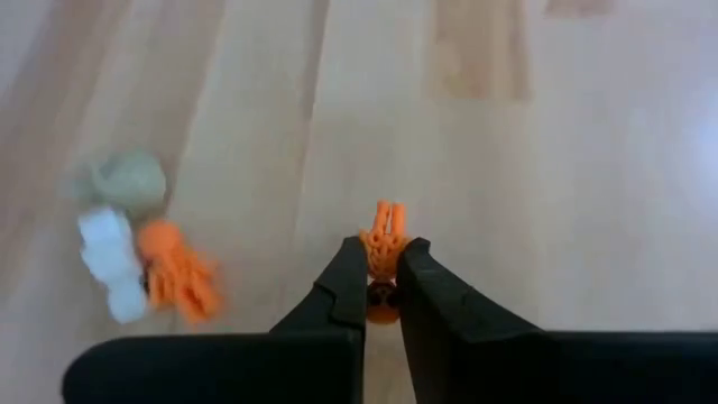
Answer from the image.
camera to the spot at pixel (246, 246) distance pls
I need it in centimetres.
12
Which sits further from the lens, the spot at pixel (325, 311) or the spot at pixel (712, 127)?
spot at pixel (712, 127)
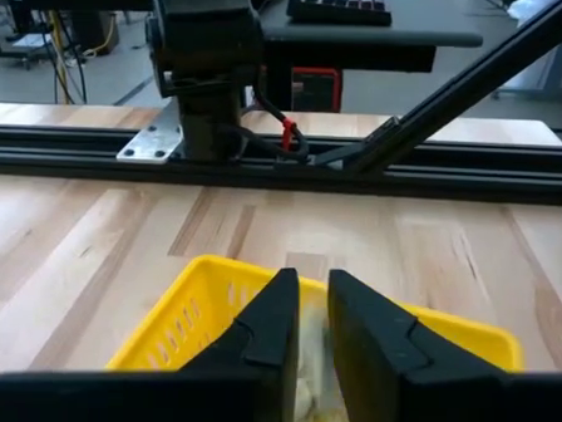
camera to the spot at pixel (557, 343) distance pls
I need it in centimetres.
23
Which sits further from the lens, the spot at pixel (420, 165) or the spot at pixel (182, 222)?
spot at pixel (420, 165)
